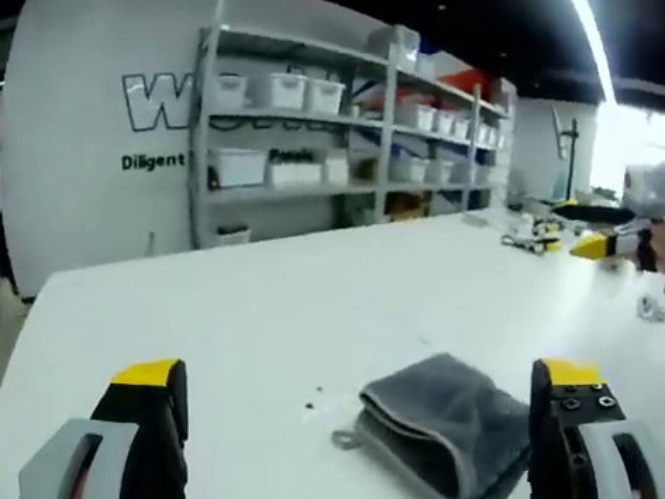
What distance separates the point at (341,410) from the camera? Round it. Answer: That's 33 cm.
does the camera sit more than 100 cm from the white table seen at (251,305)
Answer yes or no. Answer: no
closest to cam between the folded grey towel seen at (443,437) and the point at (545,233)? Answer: the folded grey towel seen at (443,437)
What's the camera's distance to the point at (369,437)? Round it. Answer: Approximately 27 cm.
